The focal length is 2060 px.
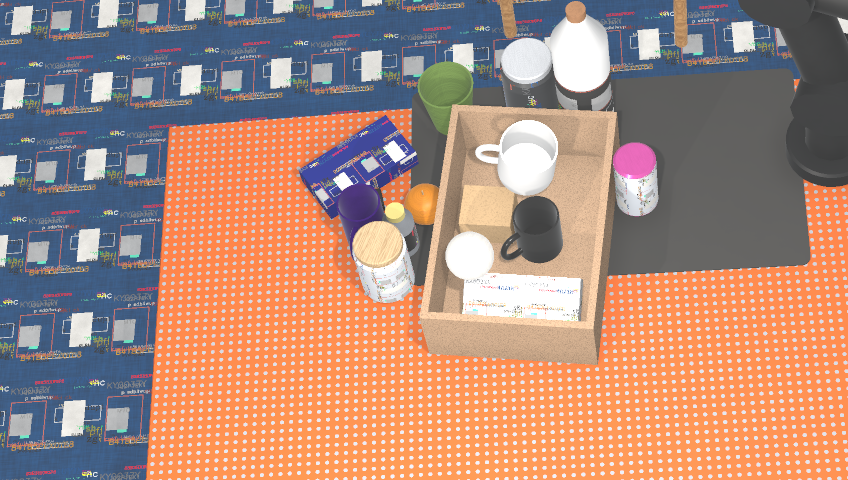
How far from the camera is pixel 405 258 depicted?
3.152 metres

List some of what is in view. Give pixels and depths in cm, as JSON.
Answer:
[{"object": "bottle", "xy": [581, 62], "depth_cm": 312.2}, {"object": "jar", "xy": [528, 75], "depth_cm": 323.0}]

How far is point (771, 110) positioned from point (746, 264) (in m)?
0.285

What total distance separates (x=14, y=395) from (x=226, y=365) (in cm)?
123.5

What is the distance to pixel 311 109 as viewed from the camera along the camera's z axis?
457.0 cm

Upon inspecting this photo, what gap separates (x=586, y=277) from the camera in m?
3.200

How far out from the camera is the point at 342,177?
3.306 m

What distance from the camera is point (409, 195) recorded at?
10.680ft

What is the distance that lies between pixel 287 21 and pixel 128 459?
1108 millimetres

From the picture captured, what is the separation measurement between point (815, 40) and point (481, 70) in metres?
1.661

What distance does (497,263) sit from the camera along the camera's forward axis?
3233mm

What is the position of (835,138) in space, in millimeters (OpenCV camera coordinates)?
(630, -155, 3155)

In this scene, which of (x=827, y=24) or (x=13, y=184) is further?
(x=13, y=184)

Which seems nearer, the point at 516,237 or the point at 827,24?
the point at 827,24

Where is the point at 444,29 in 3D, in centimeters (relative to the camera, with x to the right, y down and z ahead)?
(4.6, -47.3, 463.0)

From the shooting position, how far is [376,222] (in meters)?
3.153

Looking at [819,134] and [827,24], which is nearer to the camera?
[827,24]

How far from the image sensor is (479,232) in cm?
322.9
